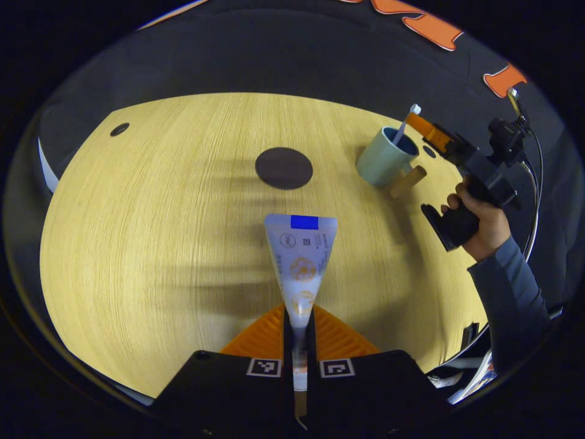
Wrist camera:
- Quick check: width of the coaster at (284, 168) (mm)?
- Approximately 104mm.
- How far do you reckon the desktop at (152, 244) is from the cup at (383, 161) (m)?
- It comes to 0.392m.
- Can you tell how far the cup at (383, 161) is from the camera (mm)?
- Its depth is about 296mm.
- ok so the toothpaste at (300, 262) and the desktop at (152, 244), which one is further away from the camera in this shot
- The desktop sits farther back.
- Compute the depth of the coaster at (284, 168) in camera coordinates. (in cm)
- That's 32.5cm.
